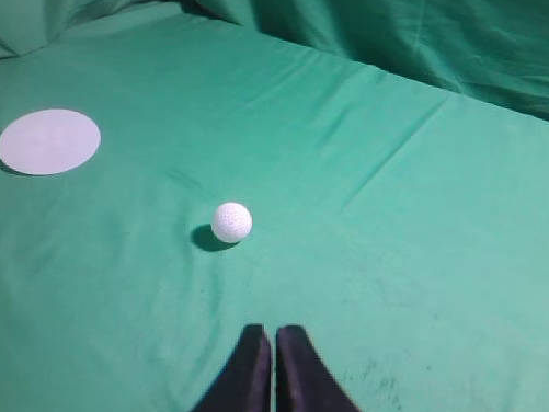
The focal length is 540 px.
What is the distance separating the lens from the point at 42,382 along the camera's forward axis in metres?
0.43

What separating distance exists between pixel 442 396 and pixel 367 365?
2.37 inches

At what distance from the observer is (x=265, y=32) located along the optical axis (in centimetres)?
93.2

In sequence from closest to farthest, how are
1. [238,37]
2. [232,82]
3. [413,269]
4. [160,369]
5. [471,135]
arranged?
[160,369] < [413,269] < [471,135] < [232,82] < [238,37]

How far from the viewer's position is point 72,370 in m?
0.44

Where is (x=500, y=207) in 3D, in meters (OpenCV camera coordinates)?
(0.240, 0.002, 0.576)

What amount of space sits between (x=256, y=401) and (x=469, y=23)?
745mm

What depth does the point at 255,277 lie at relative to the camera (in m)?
0.51

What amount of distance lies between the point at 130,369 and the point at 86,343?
0.165 ft

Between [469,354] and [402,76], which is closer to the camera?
[469,354]

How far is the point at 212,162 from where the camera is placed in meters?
0.65

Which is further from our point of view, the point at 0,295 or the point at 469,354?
the point at 0,295

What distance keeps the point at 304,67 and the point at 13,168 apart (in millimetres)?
430

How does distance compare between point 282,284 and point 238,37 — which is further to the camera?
point 238,37

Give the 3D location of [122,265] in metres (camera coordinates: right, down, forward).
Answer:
(-0.149, 0.058, 0.526)

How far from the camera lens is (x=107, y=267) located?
524 mm

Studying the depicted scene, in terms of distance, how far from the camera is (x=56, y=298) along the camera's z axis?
497mm

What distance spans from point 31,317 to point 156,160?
242 millimetres

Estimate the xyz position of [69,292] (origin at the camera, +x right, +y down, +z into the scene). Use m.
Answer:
(-0.190, 0.080, 0.502)

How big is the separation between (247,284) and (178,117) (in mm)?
310

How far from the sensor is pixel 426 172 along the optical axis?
623 mm

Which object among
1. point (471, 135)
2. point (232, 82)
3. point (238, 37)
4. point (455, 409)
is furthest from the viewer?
point (238, 37)

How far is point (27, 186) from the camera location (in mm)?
620
